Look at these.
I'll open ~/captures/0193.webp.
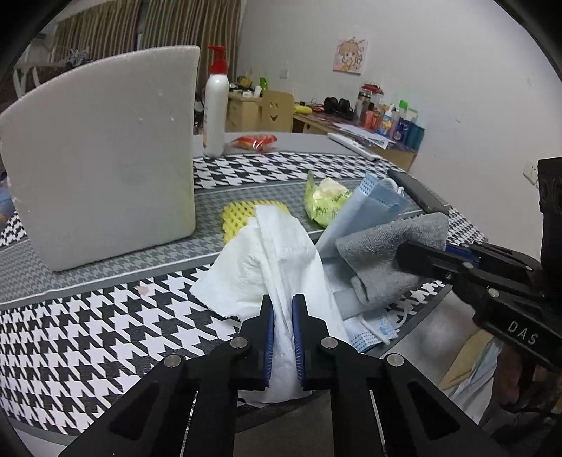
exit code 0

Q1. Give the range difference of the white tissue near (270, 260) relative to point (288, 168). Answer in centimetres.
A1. -18.5

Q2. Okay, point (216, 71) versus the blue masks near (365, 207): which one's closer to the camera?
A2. blue masks near (365, 207)

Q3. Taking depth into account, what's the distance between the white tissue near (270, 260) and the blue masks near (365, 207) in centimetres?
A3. 6.3

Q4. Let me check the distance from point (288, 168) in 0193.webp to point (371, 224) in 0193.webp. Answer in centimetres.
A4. 19.4

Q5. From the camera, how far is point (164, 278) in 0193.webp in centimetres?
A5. 12.7

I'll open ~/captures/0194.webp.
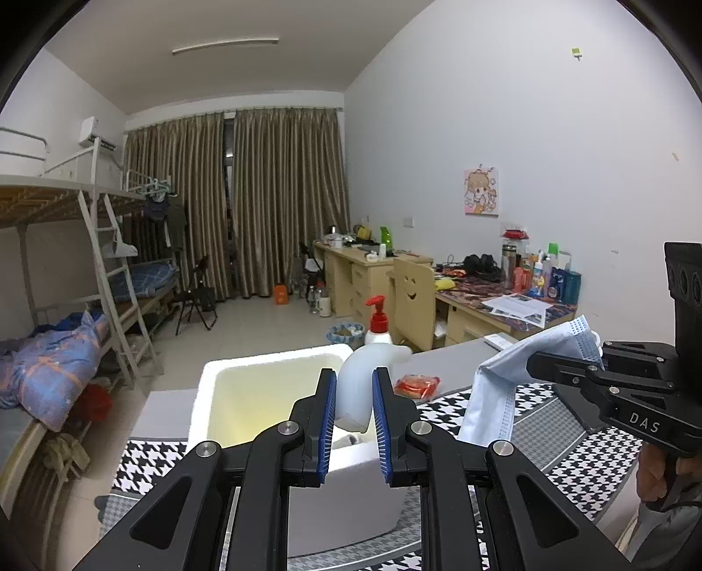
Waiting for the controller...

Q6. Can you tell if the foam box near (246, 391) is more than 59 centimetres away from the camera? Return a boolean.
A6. False

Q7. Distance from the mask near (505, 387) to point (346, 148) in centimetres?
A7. 335.1

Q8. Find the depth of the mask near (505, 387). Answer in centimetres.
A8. 17.6

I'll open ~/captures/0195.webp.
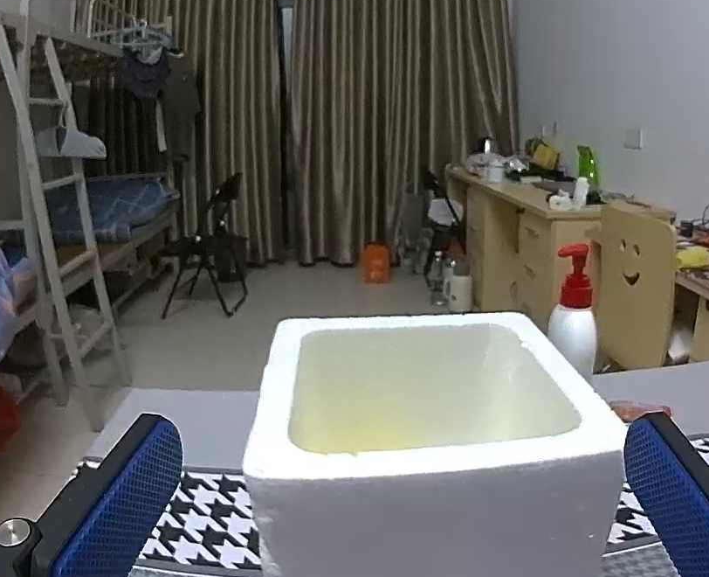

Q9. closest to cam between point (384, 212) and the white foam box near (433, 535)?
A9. white foam box near (433, 535)

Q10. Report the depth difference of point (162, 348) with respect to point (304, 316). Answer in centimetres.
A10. -36.7

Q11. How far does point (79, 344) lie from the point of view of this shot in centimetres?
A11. 162.5

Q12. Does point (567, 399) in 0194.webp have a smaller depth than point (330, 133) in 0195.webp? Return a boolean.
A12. True

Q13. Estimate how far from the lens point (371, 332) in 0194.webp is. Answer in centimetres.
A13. 33.9

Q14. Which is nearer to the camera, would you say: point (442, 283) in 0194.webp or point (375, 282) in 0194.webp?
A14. point (442, 283) in 0194.webp

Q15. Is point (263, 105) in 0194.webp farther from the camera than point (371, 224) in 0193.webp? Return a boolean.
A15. True

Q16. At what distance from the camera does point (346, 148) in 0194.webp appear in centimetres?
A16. 288.4

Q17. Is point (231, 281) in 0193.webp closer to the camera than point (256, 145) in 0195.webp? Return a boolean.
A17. True

